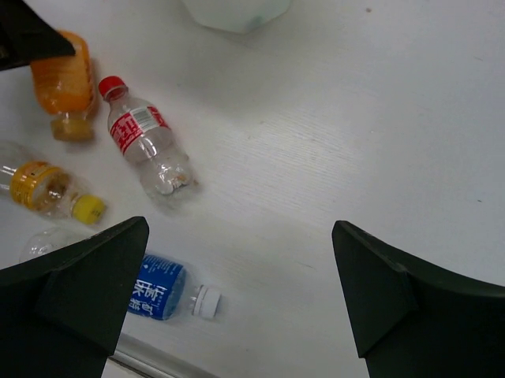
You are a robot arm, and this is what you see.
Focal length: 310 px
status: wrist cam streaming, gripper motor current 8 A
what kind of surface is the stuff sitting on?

A plain, light white-grey flat surface.

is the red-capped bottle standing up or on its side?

It's lying on its side.

What's the grasp width for the red-label bottle at column 146, row 142?

2.3 inches.

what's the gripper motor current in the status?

The gripper motor current is 8 A.

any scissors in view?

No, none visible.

